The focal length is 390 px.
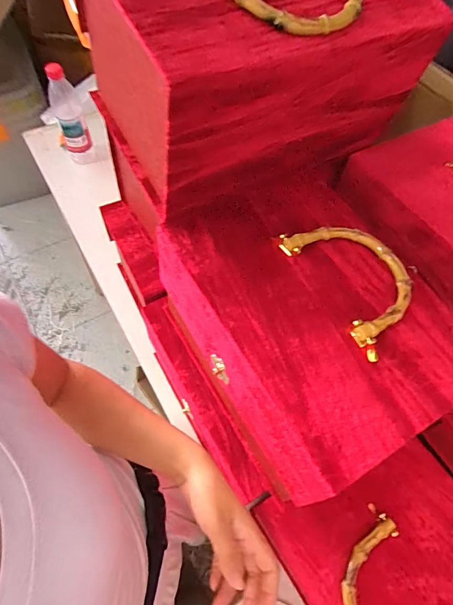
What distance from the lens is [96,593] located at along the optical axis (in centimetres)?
25.1

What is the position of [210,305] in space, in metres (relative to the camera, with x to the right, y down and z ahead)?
(-0.015, 0.003, 0.371)

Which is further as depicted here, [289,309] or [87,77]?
[87,77]

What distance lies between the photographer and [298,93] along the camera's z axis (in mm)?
342

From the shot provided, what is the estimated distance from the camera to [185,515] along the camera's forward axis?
0.50 metres

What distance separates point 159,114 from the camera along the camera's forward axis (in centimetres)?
32.5

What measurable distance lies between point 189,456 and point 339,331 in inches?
7.62

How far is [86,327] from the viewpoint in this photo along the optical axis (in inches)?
58.87

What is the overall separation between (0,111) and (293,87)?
155.2 centimetres

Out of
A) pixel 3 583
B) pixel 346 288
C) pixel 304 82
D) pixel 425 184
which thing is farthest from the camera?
pixel 425 184

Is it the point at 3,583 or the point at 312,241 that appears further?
the point at 312,241

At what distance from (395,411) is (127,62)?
387 mm

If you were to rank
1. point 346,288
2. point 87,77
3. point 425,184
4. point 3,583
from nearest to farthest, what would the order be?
point 3,583 → point 346,288 → point 425,184 → point 87,77

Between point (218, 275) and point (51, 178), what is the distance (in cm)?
80.9

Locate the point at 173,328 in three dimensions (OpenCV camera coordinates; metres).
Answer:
(-0.074, 0.036, 0.542)

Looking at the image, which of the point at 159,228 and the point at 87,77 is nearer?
the point at 159,228

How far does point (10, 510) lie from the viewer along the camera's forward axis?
21.5cm

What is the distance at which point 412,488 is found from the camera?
18.11 inches

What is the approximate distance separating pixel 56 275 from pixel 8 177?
0.45 m

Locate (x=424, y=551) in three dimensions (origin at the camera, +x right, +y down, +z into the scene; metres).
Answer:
(0.223, 0.280, 0.434)

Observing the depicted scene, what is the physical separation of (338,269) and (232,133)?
0.17 meters

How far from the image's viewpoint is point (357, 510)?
45.1cm

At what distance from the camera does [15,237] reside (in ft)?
5.60
